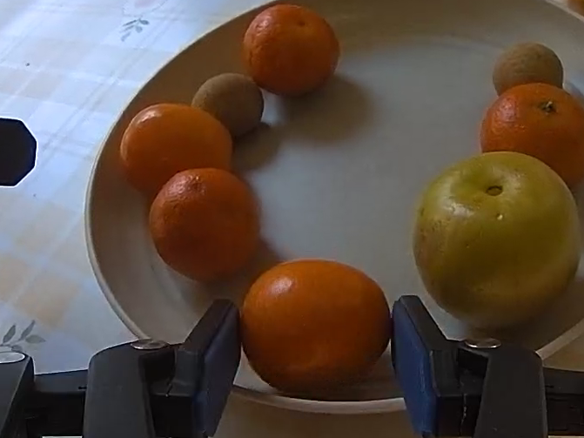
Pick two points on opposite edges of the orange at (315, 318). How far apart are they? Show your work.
Actual size ≈ 3.1 cm
Endpoints: (315, 259), (315, 394)
Apparent size = 394 - 259 = 135 px
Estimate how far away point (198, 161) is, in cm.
21.9
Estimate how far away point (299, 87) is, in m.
0.253
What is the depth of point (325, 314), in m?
0.136
